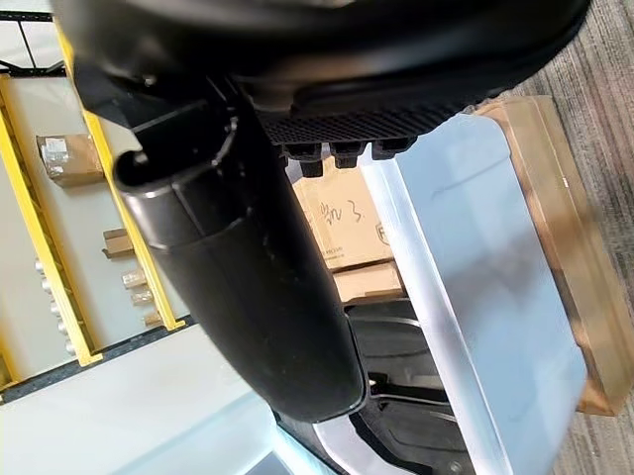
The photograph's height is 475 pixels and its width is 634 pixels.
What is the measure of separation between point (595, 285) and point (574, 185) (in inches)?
6.66

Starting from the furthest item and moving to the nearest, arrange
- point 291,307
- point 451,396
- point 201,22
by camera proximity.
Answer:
point 451,396 → point 291,307 → point 201,22

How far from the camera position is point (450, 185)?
0.347 metres

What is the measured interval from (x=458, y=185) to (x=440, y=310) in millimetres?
164

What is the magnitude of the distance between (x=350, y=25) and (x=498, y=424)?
0.347 meters

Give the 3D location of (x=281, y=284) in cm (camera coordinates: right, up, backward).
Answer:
(-0.7, -0.8, -6.4)

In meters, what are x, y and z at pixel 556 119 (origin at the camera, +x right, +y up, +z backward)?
(0.408, 0.217, -0.501)

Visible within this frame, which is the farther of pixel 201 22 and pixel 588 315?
pixel 588 315

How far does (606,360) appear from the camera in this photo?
0.441 m

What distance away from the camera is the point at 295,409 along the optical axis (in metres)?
0.084

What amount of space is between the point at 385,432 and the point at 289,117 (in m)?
0.567

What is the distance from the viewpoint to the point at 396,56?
0.047 metres

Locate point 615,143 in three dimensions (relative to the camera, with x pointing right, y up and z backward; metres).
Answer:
(0.460, 0.158, -0.448)

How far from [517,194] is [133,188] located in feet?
1.739

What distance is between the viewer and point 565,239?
468mm

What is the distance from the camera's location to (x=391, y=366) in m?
0.439

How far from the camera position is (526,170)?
1.512 ft

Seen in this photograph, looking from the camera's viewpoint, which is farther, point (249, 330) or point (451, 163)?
point (451, 163)

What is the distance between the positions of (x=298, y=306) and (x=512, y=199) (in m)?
0.482

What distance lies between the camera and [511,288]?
368 mm

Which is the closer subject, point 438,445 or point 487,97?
point 487,97

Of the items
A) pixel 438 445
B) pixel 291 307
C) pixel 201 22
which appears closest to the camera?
pixel 201 22

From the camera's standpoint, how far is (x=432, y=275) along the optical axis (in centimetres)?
28.6
